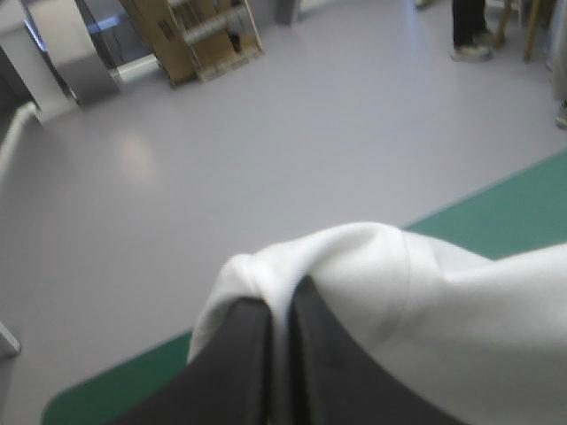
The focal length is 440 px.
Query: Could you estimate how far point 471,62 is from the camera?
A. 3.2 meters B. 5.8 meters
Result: A. 3.2 meters
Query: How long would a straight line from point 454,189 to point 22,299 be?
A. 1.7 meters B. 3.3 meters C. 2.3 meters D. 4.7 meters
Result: C. 2.3 meters
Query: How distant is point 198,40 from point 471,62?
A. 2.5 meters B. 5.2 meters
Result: A. 2.5 meters
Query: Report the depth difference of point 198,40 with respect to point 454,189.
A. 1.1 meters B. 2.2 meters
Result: B. 2.2 meters
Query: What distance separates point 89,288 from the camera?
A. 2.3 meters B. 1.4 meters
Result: A. 2.3 meters
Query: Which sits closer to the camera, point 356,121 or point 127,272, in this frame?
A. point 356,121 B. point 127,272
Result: B. point 127,272
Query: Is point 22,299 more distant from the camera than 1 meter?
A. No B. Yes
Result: B. Yes
